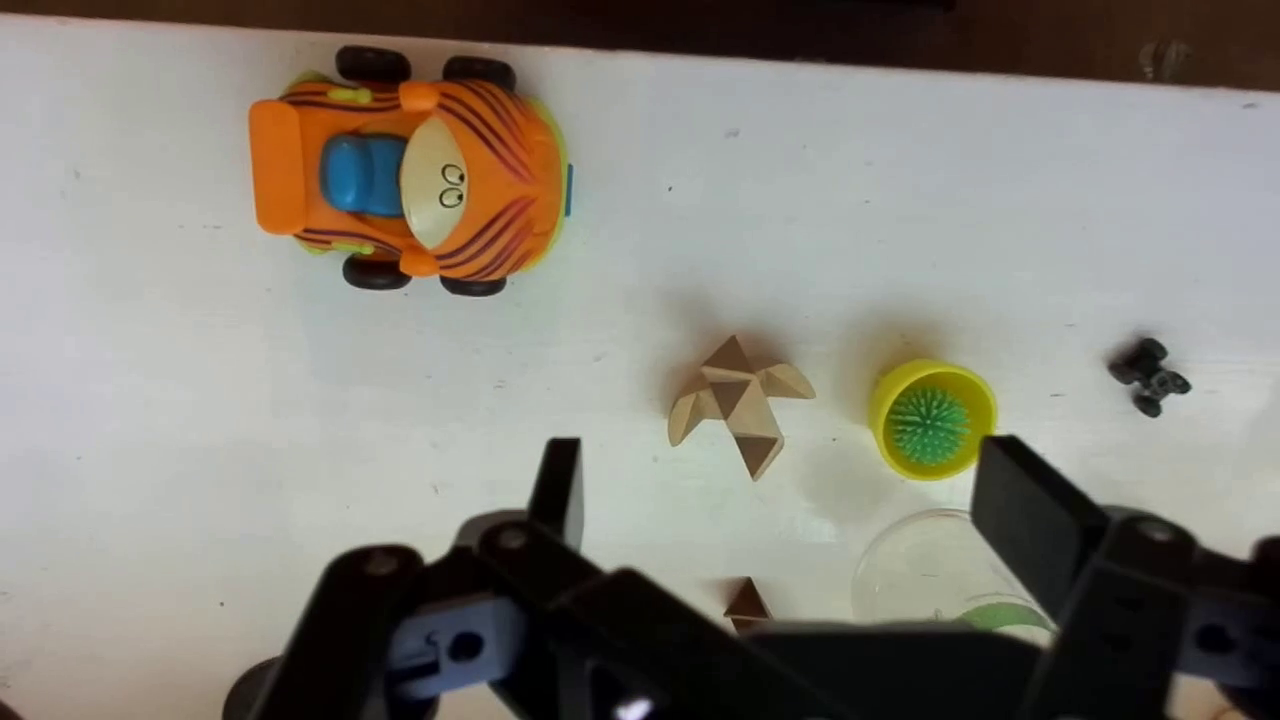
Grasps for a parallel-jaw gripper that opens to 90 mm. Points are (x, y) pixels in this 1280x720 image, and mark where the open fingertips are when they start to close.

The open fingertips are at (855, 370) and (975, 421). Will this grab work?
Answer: Yes

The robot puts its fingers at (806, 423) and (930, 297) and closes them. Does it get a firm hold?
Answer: No

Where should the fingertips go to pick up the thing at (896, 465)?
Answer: [[854, 458], [971, 345]]

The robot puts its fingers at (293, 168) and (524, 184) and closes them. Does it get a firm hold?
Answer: No

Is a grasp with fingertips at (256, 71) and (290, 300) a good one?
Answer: No

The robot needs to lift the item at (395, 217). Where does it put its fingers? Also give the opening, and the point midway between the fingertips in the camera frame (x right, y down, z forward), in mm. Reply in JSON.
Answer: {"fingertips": [[415, 57], [435, 291]], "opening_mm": 90, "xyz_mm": [-87, -74, 291]}

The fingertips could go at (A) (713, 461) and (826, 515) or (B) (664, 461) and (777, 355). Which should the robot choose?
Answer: B

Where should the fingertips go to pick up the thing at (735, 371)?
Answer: [[643, 431], [777, 371]]

